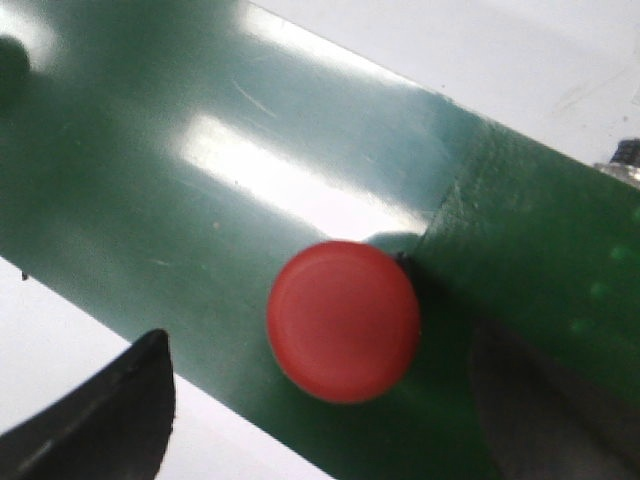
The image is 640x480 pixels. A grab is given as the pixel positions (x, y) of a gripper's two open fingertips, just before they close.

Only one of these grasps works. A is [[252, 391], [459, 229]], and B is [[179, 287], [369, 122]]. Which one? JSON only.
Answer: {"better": "A", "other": "misses"}

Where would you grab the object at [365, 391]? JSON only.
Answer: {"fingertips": [[284, 234], [421, 393]]}

